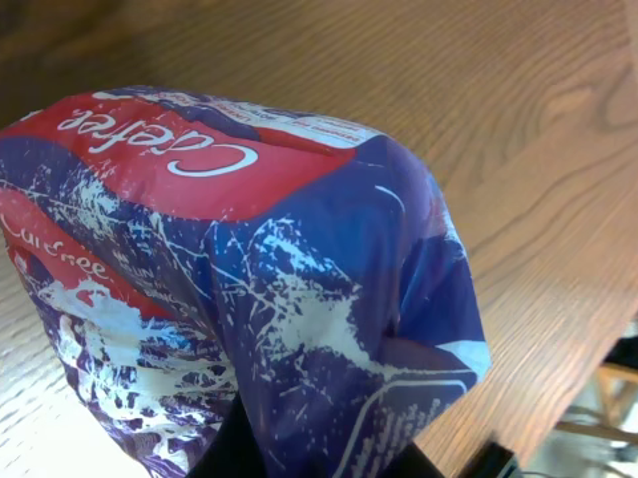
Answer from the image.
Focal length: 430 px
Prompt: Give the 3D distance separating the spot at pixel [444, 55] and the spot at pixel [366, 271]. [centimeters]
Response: I'd say 28 cm.

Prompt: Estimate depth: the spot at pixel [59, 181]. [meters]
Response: Close to 0.09 m.

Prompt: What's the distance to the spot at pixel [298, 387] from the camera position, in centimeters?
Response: Its depth is about 7 cm.

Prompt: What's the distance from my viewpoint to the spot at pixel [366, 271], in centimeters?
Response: The spot at pixel [366, 271] sits about 7 cm away.

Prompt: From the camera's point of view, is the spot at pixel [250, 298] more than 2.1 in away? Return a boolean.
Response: true

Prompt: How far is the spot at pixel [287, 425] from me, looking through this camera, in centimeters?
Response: It's about 6 cm away.

